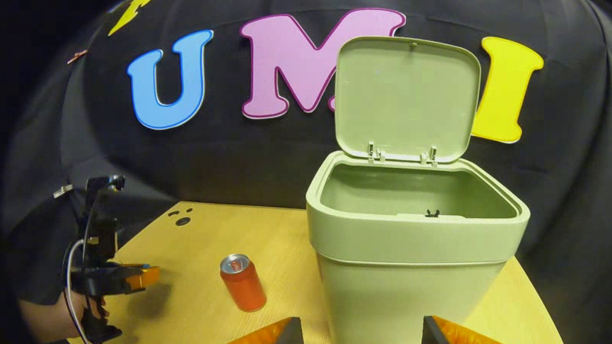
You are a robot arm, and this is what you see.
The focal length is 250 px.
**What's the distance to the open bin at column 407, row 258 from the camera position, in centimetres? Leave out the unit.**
16.4

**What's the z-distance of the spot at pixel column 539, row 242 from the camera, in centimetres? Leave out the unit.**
48.3

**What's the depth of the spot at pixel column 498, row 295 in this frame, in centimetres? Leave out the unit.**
31.0

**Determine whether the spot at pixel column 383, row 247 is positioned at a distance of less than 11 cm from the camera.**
no

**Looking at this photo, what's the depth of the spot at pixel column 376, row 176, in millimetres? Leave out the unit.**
355

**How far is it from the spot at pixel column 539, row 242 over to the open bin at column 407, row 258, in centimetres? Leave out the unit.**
74.6

